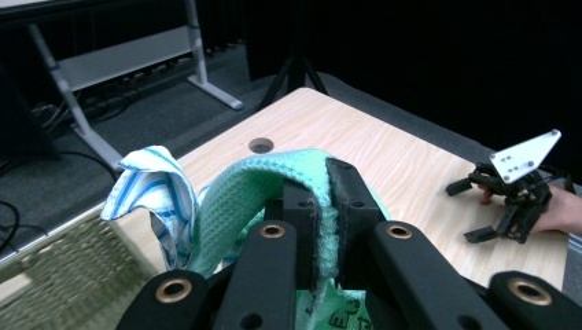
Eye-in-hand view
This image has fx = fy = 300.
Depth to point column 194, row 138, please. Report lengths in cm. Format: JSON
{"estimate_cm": 163.2}

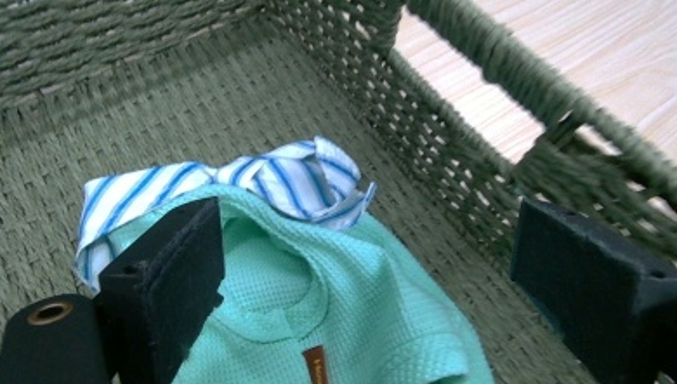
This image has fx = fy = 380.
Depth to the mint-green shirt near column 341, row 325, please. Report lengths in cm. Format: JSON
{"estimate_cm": 17.4}

